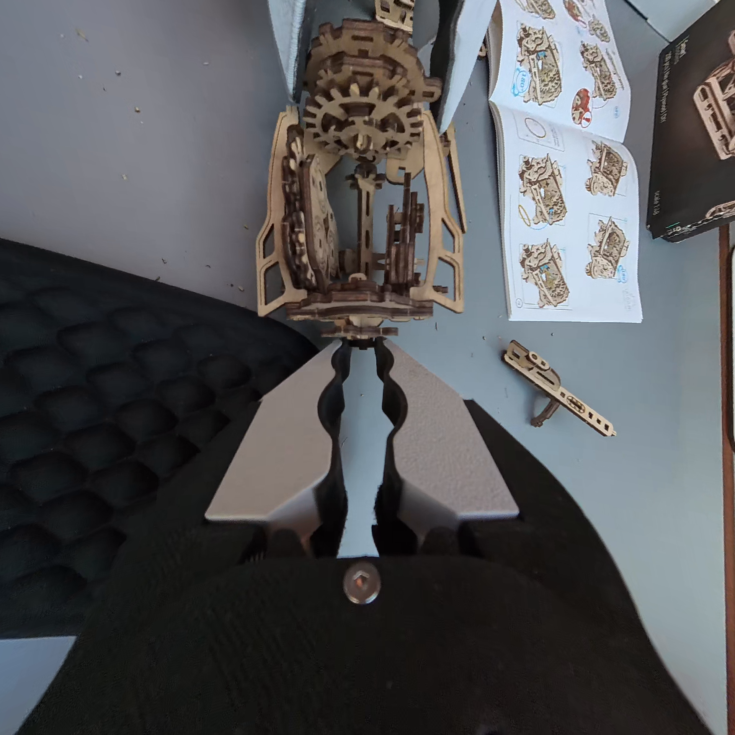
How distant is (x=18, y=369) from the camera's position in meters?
0.101

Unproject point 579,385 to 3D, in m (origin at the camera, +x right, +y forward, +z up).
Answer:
(0.153, 0.222, -0.013)

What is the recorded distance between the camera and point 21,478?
0.100m

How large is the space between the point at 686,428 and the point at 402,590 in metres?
0.342

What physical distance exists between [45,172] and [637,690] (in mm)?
219

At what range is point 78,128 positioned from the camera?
127 mm

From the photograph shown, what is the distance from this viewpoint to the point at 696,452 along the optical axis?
0.873ft

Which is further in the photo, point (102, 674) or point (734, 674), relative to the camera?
point (734, 674)

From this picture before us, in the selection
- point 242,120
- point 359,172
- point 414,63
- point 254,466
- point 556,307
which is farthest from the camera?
point 556,307

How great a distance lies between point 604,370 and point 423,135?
216 mm

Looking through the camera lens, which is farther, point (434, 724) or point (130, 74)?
point (130, 74)

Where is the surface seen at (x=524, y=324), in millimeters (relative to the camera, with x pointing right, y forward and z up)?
(106, 208, 29)

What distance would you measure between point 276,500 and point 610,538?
0.264 meters

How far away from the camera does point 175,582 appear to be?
0.054 meters

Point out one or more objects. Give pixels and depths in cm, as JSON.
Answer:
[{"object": "dark box", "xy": [696, 139], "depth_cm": 24.6}, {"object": "model", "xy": [358, 179], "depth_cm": 12.8}, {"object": "black quilted cushion", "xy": [99, 397], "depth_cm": 10.9}, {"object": "little gear", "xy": [360, 331], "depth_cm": 11.5}]

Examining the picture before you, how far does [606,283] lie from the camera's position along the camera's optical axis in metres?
0.240

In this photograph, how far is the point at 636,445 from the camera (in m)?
0.238

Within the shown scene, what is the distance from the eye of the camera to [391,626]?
0.045m
